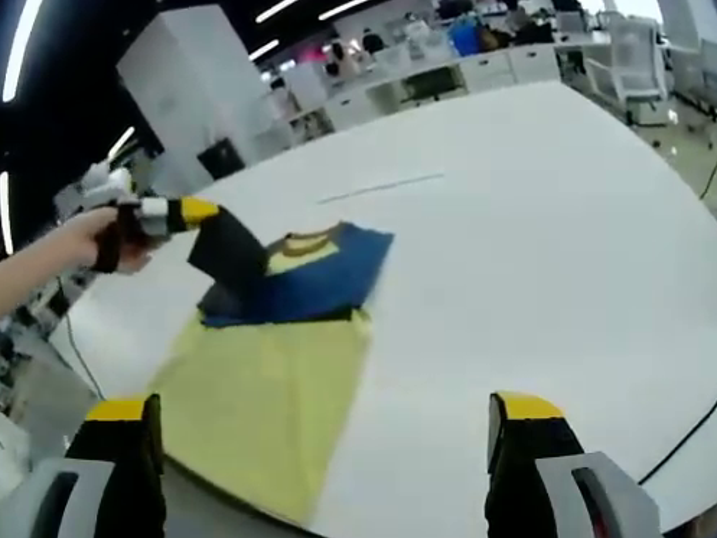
### Give me the depth of the spot at x=256, y=393. (Unit: cm) Number only.
32.8

### Give me the depth of the spot at x=403, y=375. (Unit: cm) Number only.
28.1

### Give me the depth of the spot at x=521, y=417. (Unit: cm) Number only.
8.2

### Give me the depth of the spot at x=355, y=178. (Unit: cm) Number only.
69.9

